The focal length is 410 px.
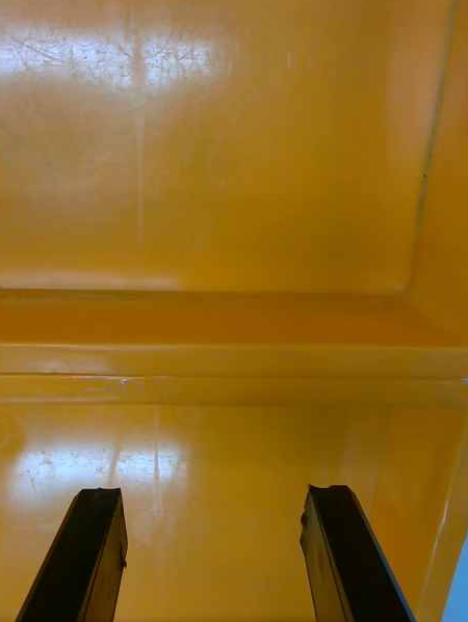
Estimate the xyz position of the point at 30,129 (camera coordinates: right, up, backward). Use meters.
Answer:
(-0.103, 0.092, -0.200)

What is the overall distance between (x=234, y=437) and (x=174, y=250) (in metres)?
0.126

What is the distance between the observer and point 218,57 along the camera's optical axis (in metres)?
0.196

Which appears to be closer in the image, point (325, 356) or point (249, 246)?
point (325, 356)

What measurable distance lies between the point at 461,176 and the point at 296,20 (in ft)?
0.354

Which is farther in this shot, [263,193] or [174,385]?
[263,193]

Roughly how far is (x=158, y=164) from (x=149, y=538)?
25.0cm

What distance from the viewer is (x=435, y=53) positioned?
0.201m

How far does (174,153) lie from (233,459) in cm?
19.2

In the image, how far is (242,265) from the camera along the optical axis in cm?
22.9

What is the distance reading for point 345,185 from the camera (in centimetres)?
21.9

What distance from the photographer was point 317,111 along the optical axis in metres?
0.207

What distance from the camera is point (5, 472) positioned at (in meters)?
0.263

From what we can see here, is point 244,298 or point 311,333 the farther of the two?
point 244,298

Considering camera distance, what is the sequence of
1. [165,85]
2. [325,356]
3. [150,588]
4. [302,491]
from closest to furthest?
[325,356] → [165,85] → [302,491] → [150,588]

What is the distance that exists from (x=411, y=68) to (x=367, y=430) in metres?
0.209

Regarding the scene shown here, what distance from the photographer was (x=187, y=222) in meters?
0.220

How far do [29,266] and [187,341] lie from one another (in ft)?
0.361

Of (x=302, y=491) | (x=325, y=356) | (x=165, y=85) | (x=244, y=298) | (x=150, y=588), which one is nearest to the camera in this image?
(x=325, y=356)

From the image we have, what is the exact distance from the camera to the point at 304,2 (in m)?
0.191

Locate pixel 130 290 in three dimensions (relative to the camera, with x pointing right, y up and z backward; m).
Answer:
(-0.059, 0.012, -0.229)

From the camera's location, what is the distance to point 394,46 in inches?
7.85

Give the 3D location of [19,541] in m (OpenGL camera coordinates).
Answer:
(-0.152, -0.163, -0.281)
